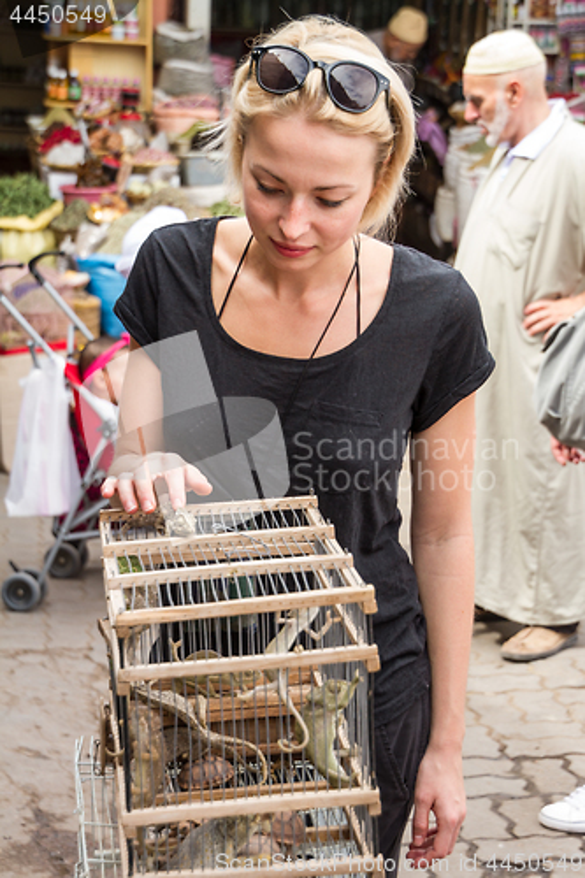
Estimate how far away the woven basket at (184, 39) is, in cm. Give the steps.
Endpoints: (154, 43), (207, 43)
Physical span ≈ 35.8 cm
Span in the image = 207 − 154 = 53 px
Focal length ≈ 1030 px
Distance = focal length × physical span ÷ span in the image = 1030 × 35.8 ÷ 53 = 695.7 cm
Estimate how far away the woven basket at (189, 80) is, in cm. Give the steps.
Endpoints: (158, 81), (213, 81)
Physical span ≈ 37.5 cm
Span in the image = 213 − 158 = 55 px
Distance = focal length × physical span ÷ span in the image = 1030 × 37.5 ÷ 55 = 702.3 cm
